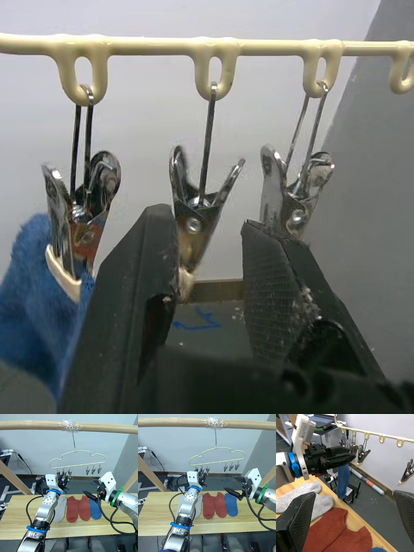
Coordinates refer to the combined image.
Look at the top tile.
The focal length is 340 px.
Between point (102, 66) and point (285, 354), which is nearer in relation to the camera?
point (285, 354)

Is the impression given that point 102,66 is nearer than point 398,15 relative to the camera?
Yes

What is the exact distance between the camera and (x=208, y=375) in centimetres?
5.3

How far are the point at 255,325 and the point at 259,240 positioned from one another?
23 millimetres

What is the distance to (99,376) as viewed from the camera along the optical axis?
0.056 meters

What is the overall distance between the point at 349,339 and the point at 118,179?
95mm

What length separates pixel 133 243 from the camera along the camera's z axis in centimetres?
7.6

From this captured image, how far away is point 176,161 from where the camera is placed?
172mm

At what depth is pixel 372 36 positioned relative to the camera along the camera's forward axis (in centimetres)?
85.2

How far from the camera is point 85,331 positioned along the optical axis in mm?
62

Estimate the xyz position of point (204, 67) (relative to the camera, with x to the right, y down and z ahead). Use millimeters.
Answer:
(-1, -65, 158)

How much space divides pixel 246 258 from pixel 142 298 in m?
0.046

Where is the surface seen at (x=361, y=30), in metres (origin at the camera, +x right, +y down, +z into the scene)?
(0.384, -0.441, 0.863)

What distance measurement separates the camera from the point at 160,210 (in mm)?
93

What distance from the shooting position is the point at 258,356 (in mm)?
79

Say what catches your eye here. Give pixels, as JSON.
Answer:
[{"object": "blue sock", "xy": [29, 320]}]

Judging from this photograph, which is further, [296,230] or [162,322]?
[296,230]

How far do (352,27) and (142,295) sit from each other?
98.8cm
